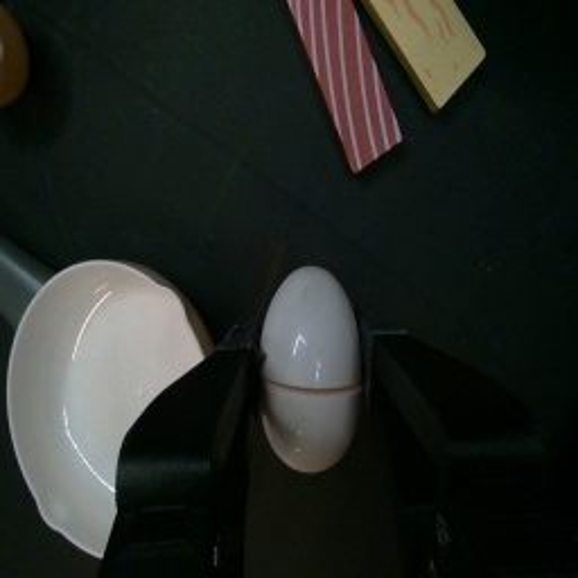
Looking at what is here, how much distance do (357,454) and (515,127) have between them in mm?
139

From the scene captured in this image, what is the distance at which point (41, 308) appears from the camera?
0.556ft

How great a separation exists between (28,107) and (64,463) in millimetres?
145

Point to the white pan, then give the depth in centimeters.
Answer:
(95, 403), 18.9 centimeters

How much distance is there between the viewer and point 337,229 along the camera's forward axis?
0.565 ft

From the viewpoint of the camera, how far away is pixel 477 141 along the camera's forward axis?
0.523ft

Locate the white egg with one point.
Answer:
(310, 335)

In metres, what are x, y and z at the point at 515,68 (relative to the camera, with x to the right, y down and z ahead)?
(0.099, -0.072, 0.154)

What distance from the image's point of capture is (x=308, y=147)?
170 mm

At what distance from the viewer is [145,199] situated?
0.609 feet

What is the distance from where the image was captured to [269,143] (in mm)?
173

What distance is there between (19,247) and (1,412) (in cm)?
8.0

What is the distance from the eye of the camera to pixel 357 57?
0.156m

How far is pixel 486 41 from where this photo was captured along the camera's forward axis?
0.154 metres

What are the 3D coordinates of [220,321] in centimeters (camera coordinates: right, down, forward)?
(-3.7, 1.4, 18.6)

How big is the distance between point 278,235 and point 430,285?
0.246 ft
